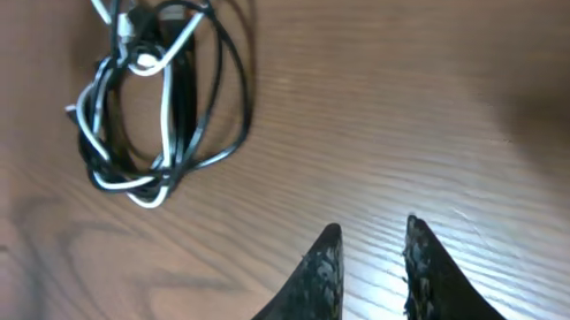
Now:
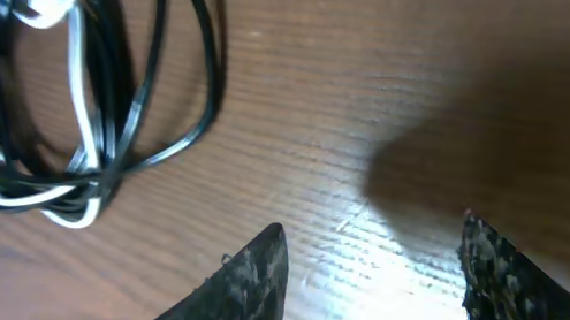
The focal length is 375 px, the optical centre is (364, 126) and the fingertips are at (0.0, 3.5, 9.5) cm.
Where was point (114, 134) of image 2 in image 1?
[182, 146]
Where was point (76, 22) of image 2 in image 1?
[168, 74]
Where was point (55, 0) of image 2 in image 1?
[158, 59]
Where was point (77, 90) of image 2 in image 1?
[164, 117]
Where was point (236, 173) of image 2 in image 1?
[267, 168]
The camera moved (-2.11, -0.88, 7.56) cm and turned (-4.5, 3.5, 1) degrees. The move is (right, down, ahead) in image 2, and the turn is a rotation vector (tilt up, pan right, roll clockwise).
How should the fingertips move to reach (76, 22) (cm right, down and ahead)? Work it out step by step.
In image 1: (168, 74)
Lens distortion: small
Corrected for the turn = (168, 74) rotated by (4.5, -3.5, -1) degrees = (134, 45)
Parallax in x = 134 - 76 = 58 px
Pixels from centre = 134 - 364 = -230 px
Depth = (focal length · move right - pixels from centre · move ahead) / parallax = (375 · (-2.11) - (-230) · 7.56) / 58 = (-791.25 - (-1738.8)) / 58 = 947.55 / 58 = 16.3 cm
Right of the camera ≈ -12.7 cm
Down from the camera ≈ -4.6 cm
From the fingertips = (right, down, depth) - fingertips = (-12.7, -4.6, 16.3) - (0.0, 3.5, 9.5) = (-12.7, -8.1, 6.8) cm
If I closed now, would that point be between the fingertips? no
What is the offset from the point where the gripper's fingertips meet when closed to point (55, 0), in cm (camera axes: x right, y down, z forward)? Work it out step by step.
In image 1: (158, 59)
Lens distortion: small
Corrected for the turn = (158, 59) rotated by (4.5, -3.5, -1) degrees = (122, 29)
Parallax in x = 122 - 55 = 67 px
Pixels from centre = 122 - 364 = -242 px
Depth = (focal length · move right - pixels from centre · move ahead) / parallax = (375 · (-2.11) - (-242) · 7.56) / 67 = (-791.25 - (-1829.52)) / 67 = 1038.27 / 67 = 15.5 cm
Right of the camera ≈ -13.0 cm
Down from the camera ≈ -5.3 cm
From the fingertips = (right, down, depth) - fingertips = (-13.0, -5.3, 15.5) - (0.0, 3.5, 9.5) = (-13.0, -8.8, 6.0) cm
If I closed now, would that point be between the fingertips? no
